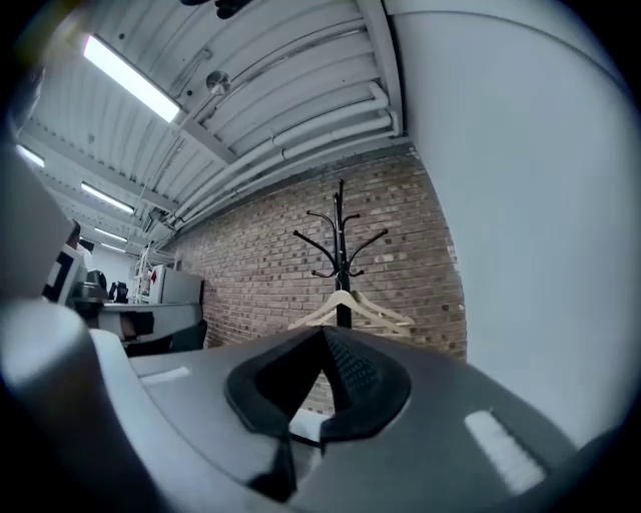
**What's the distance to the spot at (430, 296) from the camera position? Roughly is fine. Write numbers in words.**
seventy-seven centimetres

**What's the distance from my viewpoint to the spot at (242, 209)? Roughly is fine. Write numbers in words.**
one hundred seventy-two centimetres

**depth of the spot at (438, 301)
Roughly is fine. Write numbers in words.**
seventy-four centimetres

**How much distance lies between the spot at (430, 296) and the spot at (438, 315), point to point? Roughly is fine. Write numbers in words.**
twelve centimetres

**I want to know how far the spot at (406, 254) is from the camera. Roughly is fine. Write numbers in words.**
eighty-nine centimetres

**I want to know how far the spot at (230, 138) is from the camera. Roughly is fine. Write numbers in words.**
one hundred twenty-eight centimetres

